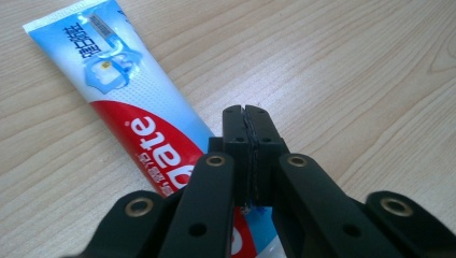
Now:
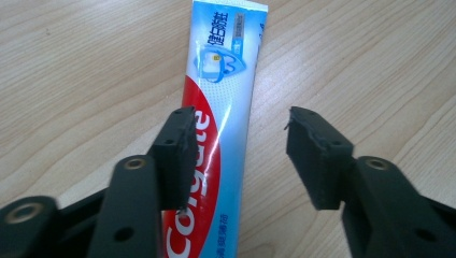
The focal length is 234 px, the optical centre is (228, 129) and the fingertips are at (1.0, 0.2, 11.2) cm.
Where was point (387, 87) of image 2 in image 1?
[338, 99]
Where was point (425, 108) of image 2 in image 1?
[377, 123]
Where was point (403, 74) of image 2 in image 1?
[357, 86]
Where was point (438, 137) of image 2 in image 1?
[389, 156]
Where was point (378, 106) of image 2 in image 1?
[326, 120]
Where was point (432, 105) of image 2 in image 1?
[386, 121]
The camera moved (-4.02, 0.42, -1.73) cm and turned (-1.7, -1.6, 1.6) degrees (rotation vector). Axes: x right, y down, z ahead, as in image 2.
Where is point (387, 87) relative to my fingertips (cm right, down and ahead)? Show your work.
In image 1: (338, 99)
Lens distortion: small
Without the rotation = (338, 99) rotated by (1.7, 1.6, -1.6) degrees = (346, 88)
Parallax in x = 346 - 387 = -41 px
Pixels from centre = 346 - 228 = 118 px
Depth = (focal length · move right - pixels from centre · move ahead) / parallax = (234 · (-4.02) - 118 · (-1.73)) / (-41) = (-940.68 - (-204.14)) / (-41) = -736.54 / (-41) = 18.0 cm
Right of the camera ≈ 12.4 cm
Down from the camera ≈ -3.2 cm
Offset = (right, down, depth) - fingertips = (12.4, -3.2, 18.0) - (1.0, 0.2, 11.2) = (11.4, -3.4, 6.8) cm
Is that point where the fingertips would close? no
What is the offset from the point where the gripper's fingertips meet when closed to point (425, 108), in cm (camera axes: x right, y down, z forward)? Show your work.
In image 1: (377, 123)
Lens distortion: small
Without the rotation = (377, 123) rotated by (1.7, 1.6, -1.6) degrees = (386, 112)
Parallax in x = 386 - 425 = -39 px
Pixels from centre = 386 - 228 = 158 px
Depth = (focal length · move right - pixels from centre · move ahead) / parallax = (234 · (-4.02) - 158 · (-1.73)) / (-39) = (-940.68 - (-273.34)) / (-39) = -667.34 / (-39) = 17.1 cm
Right of the camera ≈ 14.6 cm
Down from the camera ≈ -1.6 cm
Offset = (right, down, depth) - fingertips = (14.6, -1.6, 17.1) - (1.0, 0.2, 11.2) = (13.6, -1.8, 5.9) cm
Is that point where the fingertips would close? no
